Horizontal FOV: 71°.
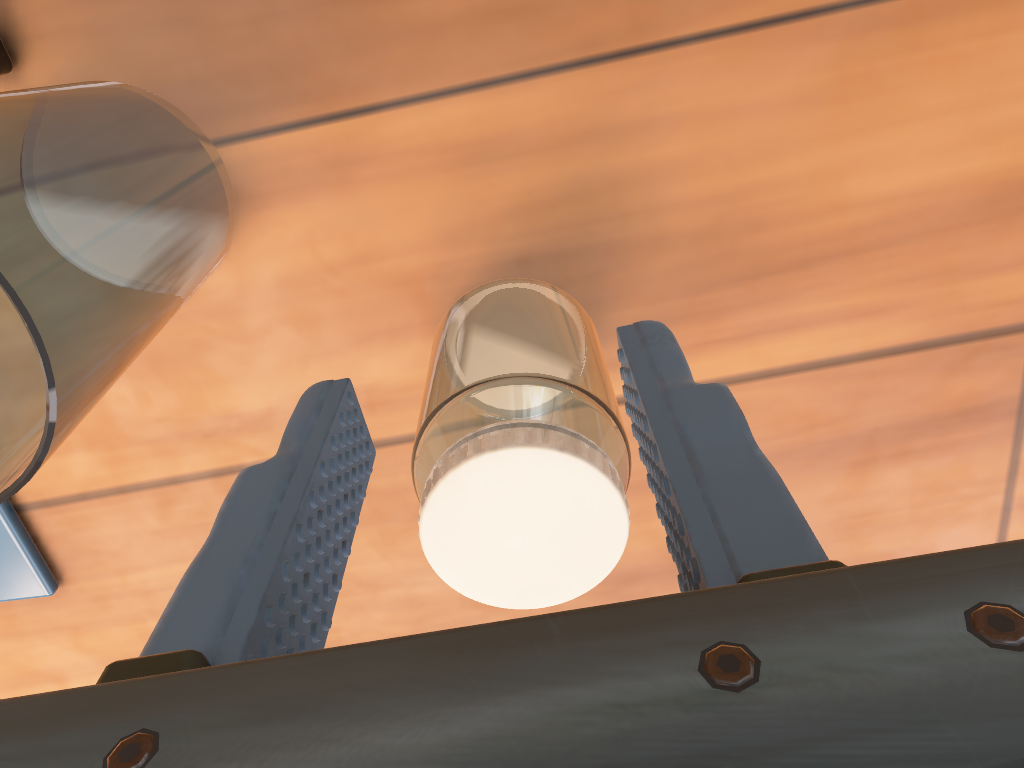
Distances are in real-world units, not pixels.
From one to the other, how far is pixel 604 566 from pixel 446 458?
5.3cm

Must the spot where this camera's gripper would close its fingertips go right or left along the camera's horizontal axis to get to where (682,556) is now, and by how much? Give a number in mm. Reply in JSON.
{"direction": "right", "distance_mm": 27}

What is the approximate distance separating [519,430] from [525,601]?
53 mm

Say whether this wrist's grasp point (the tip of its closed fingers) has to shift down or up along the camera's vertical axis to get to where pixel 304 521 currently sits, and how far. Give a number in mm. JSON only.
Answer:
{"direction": "down", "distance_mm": 20}

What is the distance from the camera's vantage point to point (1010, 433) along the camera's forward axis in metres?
0.309

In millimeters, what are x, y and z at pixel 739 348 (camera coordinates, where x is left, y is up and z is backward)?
(-91, 14, -287)

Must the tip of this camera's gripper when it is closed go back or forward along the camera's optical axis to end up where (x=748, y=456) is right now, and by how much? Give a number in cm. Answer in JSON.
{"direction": "back", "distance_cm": 5.3}

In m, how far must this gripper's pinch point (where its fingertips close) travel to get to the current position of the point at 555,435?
0.036

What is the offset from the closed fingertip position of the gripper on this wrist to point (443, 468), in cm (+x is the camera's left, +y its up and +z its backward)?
(1.3, -2.0, -3.0)

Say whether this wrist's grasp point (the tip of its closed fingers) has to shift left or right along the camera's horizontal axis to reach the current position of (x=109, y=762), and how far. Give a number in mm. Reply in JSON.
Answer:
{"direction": "left", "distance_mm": 29}

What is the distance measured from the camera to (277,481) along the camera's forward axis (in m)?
0.117

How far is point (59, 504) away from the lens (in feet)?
1.045

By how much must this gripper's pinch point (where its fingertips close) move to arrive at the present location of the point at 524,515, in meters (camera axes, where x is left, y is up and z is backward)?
(-0.008, -0.033, -0.034)

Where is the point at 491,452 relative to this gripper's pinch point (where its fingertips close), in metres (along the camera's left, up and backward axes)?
(0.001, -0.015, -0.025)

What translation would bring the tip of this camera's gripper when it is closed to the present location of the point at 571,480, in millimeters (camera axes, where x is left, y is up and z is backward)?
(-20, -23, -29)

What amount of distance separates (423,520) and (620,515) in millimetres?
51

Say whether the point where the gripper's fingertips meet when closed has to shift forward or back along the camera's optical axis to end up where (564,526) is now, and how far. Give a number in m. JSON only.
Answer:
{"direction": "forward", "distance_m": 0.036}

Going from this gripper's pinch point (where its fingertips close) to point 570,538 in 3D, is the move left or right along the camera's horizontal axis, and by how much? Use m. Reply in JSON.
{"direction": "right", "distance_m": 0.020}

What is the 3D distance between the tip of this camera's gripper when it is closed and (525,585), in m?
0.071

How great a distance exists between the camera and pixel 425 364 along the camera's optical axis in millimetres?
288
